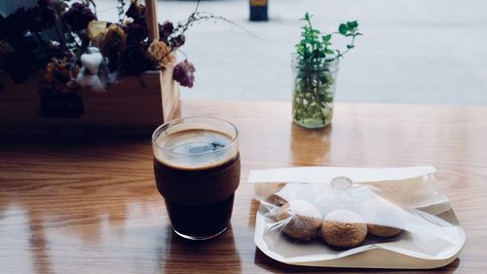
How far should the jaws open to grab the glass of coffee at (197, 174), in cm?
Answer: 8.5 cm
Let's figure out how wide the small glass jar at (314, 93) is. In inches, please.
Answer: 2.1 in
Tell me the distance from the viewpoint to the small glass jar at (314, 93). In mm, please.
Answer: 945 mm
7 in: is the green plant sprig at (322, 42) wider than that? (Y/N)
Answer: N
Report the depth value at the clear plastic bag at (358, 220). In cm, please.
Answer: 72.9 cm
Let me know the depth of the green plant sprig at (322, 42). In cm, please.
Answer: 91.2 cm
